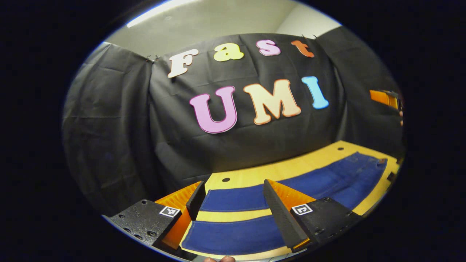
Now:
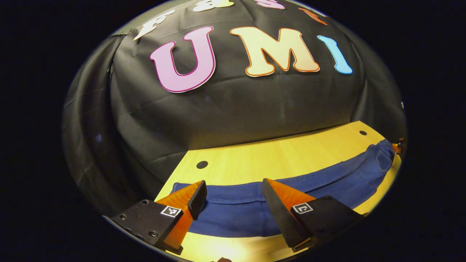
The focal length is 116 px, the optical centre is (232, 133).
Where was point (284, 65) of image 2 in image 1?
[277, 114]
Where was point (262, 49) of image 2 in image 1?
[263, 104]
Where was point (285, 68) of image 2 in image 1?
[277, 116]
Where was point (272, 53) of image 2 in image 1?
[269, 106]
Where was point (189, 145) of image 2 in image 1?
[213, 169]
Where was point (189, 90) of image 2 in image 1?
[220, 132]
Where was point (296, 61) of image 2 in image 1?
[284, 109]
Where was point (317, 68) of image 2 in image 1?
[299, 111]
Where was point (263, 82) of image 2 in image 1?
[264, 127]
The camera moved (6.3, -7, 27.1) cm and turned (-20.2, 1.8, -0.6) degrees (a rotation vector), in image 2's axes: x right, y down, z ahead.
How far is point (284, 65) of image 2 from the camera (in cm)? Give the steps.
In image 1: (277, 114)
Lens distortion: too large to triangulate
Depth ≈ 33.6 cm
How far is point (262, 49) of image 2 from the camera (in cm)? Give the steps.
In image 1: (263, 104)
Lens distortion: too large to triangulate
Depth ≈ 31.1 cm
